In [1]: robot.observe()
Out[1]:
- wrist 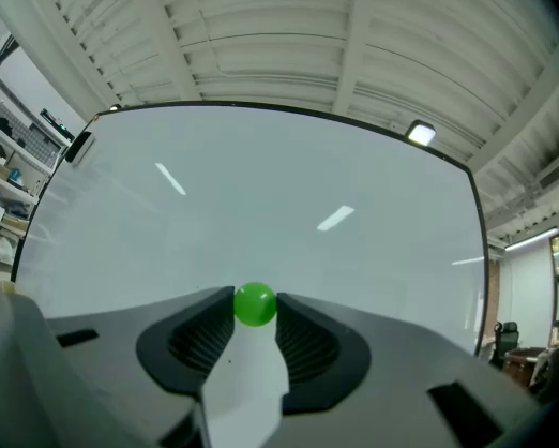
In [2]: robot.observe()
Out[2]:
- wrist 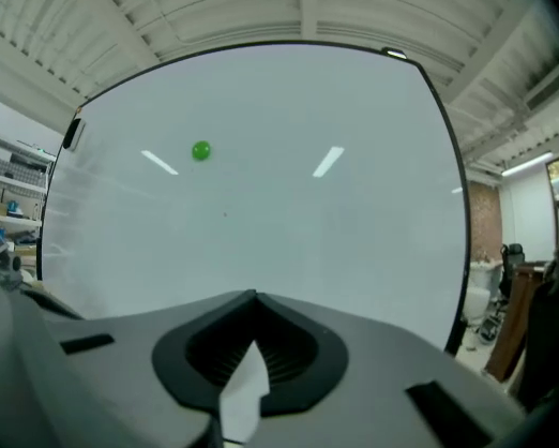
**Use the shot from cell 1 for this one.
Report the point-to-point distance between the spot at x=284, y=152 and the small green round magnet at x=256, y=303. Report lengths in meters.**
The small green round magnet at x=256, y=303 lies at a distance from the spot at x=284, y=152 of about 0.230 meters.

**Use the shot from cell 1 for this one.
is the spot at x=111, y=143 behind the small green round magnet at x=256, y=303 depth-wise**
Yes.

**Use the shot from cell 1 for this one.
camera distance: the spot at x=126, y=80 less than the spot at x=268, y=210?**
No.

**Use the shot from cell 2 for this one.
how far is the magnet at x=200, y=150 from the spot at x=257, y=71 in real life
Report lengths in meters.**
The vector from the spot at x=257, y=71 to the magnet at x=200, y=150 has a length of 0.209 meters.

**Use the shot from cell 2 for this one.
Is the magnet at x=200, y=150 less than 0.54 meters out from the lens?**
Yes.

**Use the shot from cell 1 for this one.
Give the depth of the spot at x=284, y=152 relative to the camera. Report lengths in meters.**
The camera is separated from the spot at x=284, y=152 by 0.254 meters.

